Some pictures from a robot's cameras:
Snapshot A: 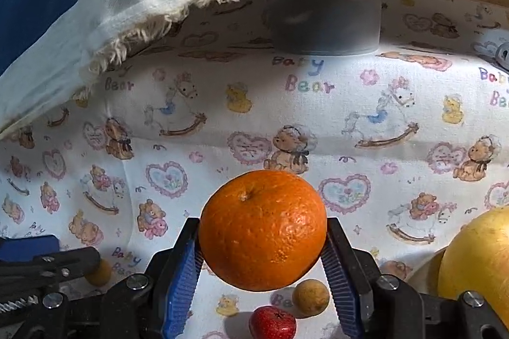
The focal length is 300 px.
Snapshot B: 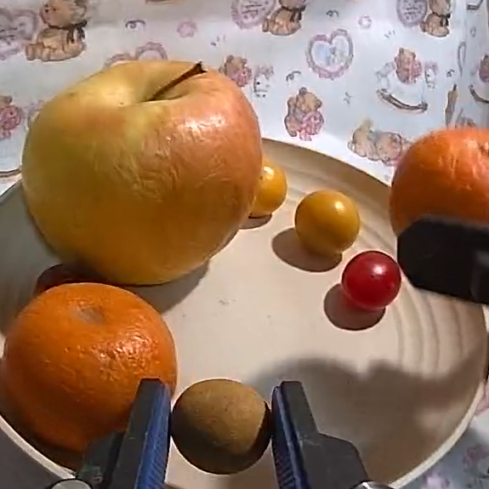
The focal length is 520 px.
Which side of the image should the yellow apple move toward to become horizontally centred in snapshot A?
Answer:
left
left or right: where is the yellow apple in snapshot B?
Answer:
left
